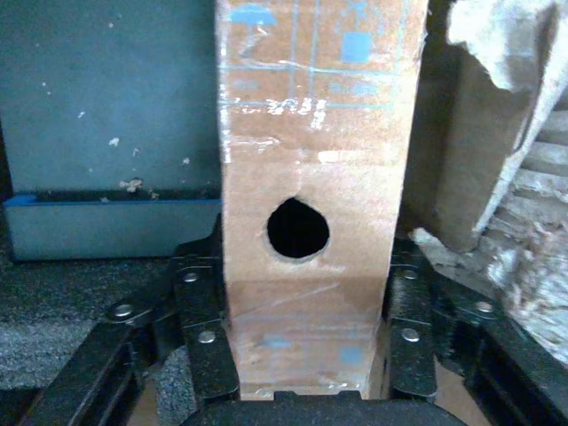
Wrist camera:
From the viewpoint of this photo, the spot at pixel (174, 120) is 26.8 cm away.
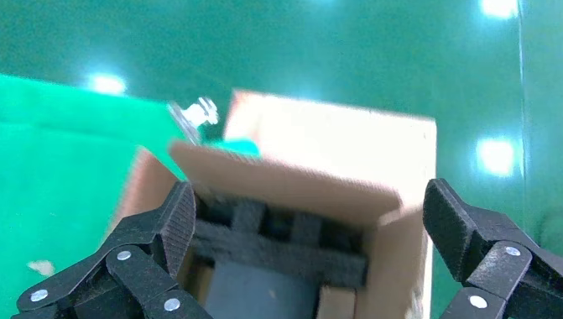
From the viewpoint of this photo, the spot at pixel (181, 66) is 54.3 cm away.
